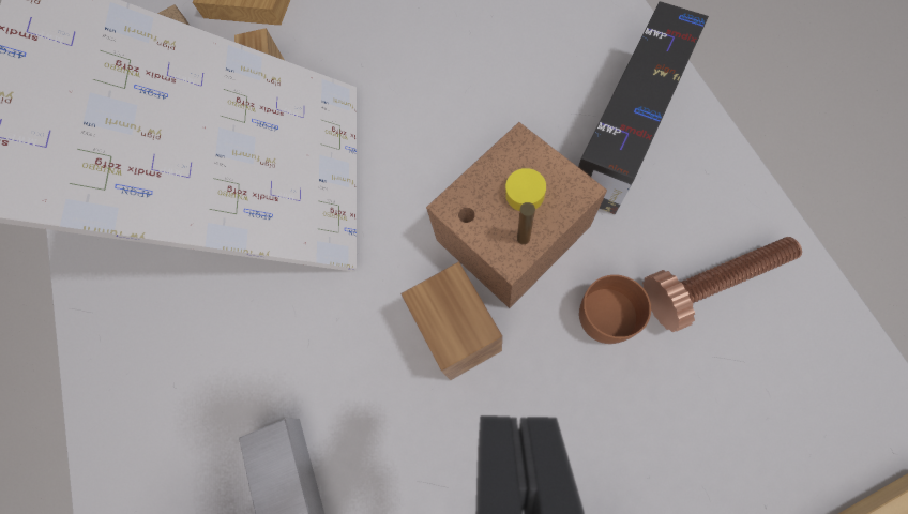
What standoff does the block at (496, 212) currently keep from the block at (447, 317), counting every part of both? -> ~1.1 centimeters
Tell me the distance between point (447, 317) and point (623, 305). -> ~12.8 centimeters
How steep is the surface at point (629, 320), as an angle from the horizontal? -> ~1°
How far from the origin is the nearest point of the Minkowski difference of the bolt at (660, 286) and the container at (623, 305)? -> ~0.8 centimeters
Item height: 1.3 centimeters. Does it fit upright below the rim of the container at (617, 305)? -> Yes
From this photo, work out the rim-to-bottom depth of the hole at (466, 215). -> ~2.0 centimeters
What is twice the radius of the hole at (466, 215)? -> ~1.0 centimeters
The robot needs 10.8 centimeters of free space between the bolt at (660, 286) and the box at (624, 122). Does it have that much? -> No
